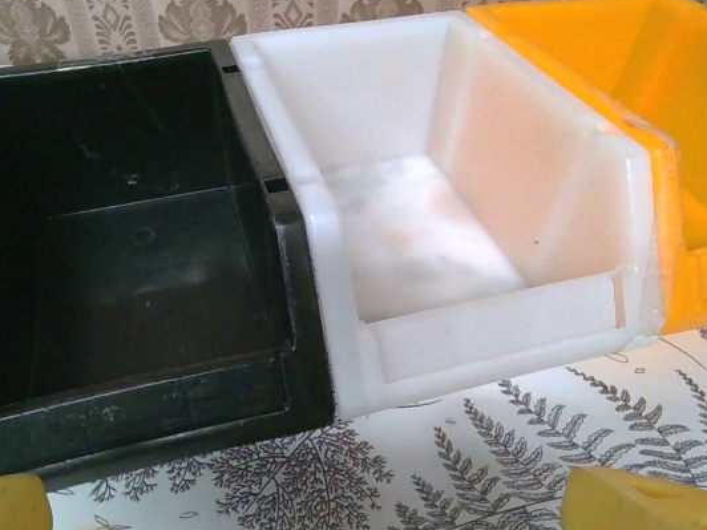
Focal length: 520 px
Was the camera aimed too far right to have the black bin seen at column 112, row 274 centred? yes
Is the horizontal gap from the orange-yellow bin seen at column 629, row 60 to the right edge bigger than half the image width? no
